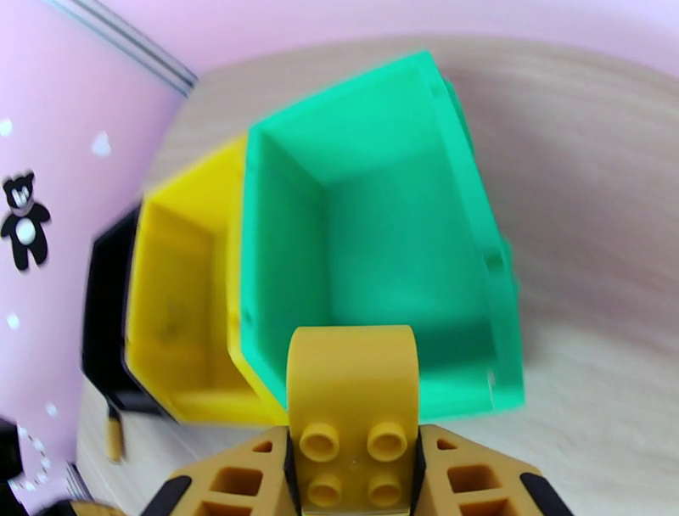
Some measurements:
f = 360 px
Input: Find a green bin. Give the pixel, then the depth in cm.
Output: [365, 212], 24cm
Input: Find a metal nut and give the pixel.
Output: There isn't a metal nut in this view.
